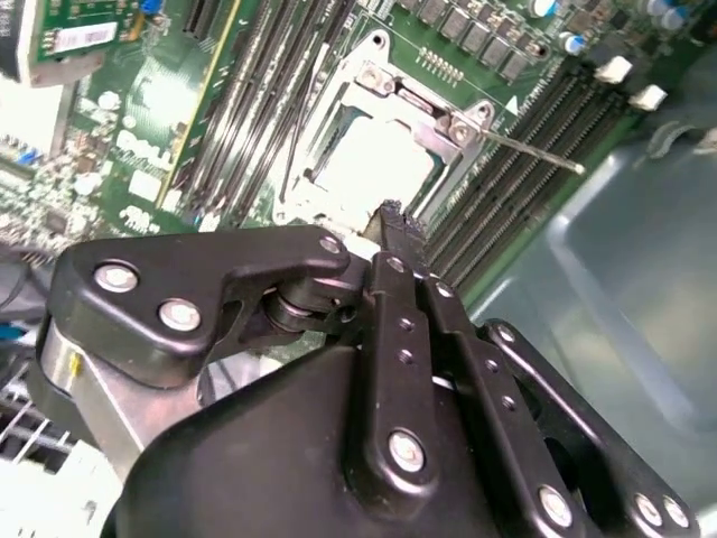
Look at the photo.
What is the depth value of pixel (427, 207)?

Approx. 22.2 centimeters.

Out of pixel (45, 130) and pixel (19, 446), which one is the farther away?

Pixel (19, 446).

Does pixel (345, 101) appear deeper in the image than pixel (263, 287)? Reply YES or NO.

YES.

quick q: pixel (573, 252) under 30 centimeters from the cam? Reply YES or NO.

YES.

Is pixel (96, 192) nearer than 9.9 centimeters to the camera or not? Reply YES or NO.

NO.

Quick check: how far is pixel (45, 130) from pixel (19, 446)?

Approx. 16.3 centimeters.

